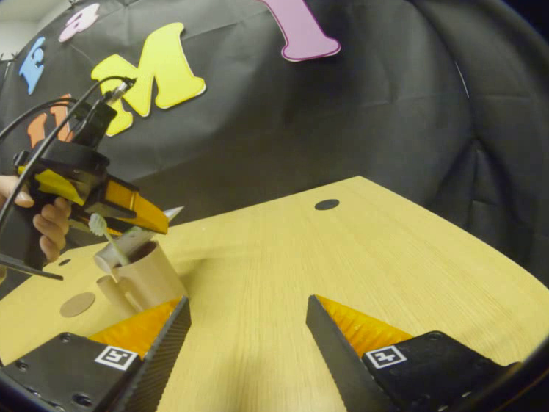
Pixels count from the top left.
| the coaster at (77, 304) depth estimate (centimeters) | 29.1 |
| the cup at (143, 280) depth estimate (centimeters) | 22.6 |
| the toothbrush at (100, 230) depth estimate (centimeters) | 19.3 |
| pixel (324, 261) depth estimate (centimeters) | 30.4 |
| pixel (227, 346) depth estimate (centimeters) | 19.7 |
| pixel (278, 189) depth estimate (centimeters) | 62.2 |
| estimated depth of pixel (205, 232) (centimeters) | 54.2 |
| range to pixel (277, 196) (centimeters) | 62.6 |
